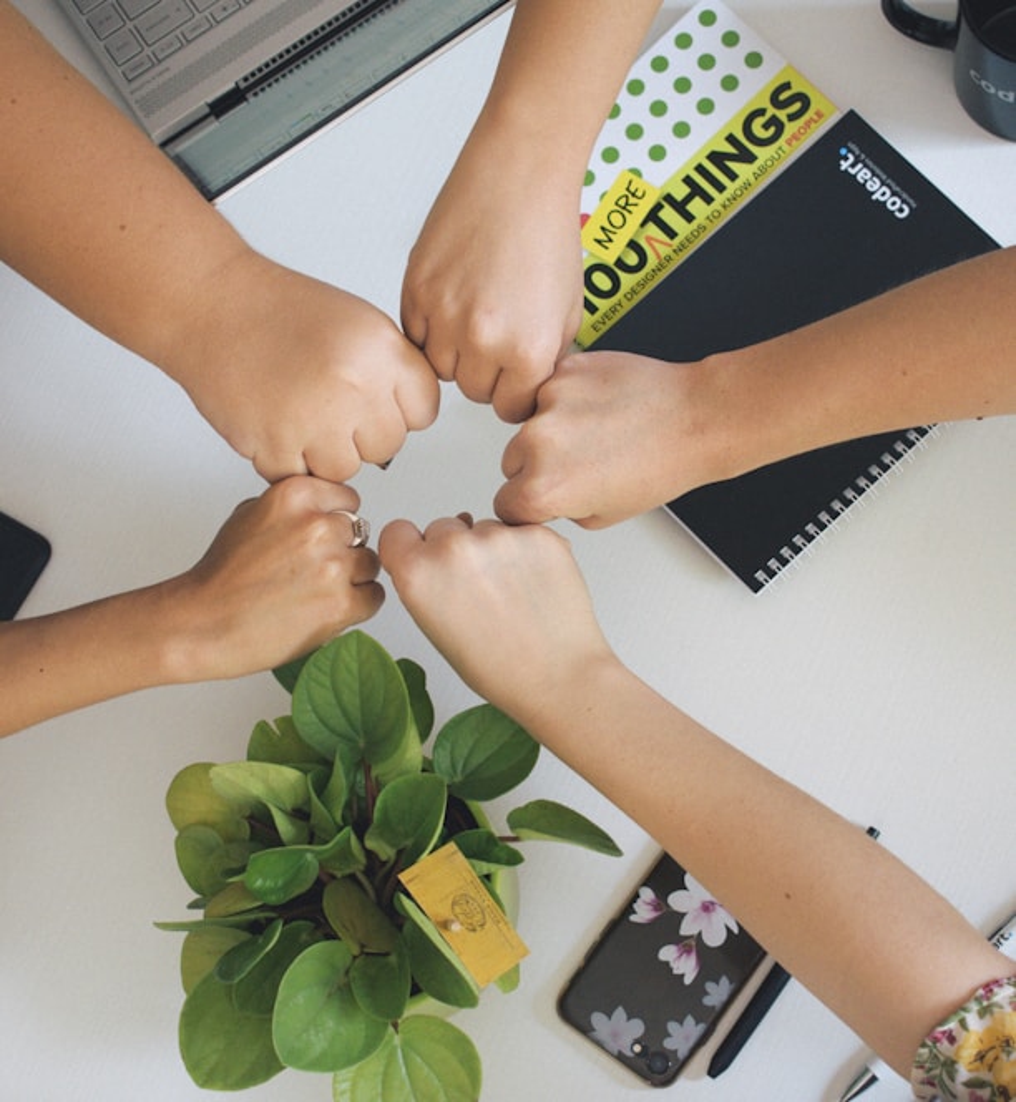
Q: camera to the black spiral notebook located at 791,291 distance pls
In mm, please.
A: From the viewpoint of this photo, the black spiral notebook located at 791,291 is 944 mm away.
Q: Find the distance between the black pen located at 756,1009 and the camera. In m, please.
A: From where the picture was taken, the black pen located at 756,1009 is about 0.893 m away.
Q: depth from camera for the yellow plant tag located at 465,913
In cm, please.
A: In this image, the depth of the yellow plant tag located at 465,913 is roughly 76.5 cm.
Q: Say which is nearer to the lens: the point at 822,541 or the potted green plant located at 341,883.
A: Between the point at 822,541 and the potted green plant located at 341,883, the one that comes first in depth is the potted green plant located at 341,883.
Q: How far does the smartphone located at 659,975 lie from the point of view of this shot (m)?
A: The camera sees the smartphone located at 659,975 at a depth of 0.901 m.
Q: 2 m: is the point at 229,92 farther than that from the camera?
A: No.
